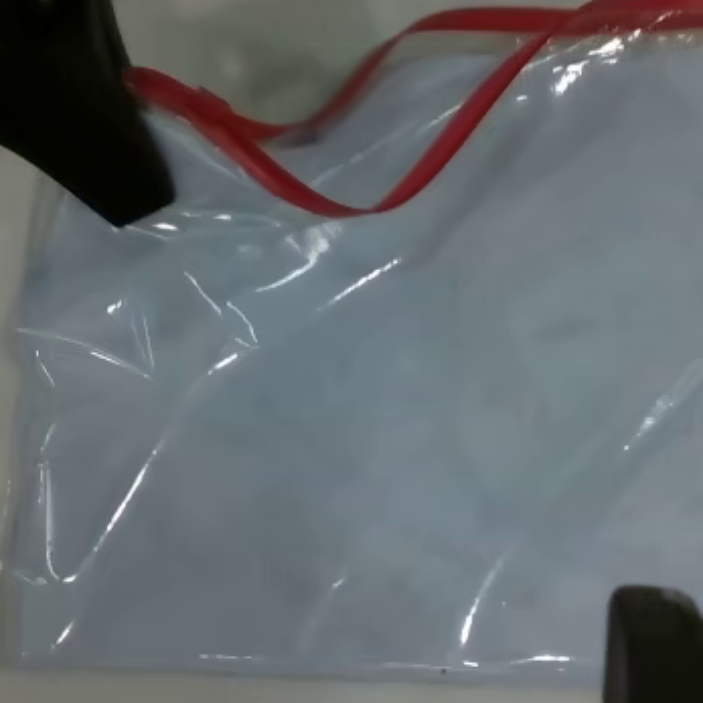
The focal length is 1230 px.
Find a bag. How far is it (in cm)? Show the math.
Position in the image: (627, 337)
Edge pixels: (457, 13), (498, 680)
Apparent size = √((498 − 457)² + (680 − 13)²) = 668 px
True size ≈ 23.2 cm
Distance from the camera = focal length × true size / apparent size = 1230 × 23.2 / 668 = 42.7 cm
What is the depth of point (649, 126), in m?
0.420
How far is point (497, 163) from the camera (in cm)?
42.6
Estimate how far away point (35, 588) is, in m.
0.416
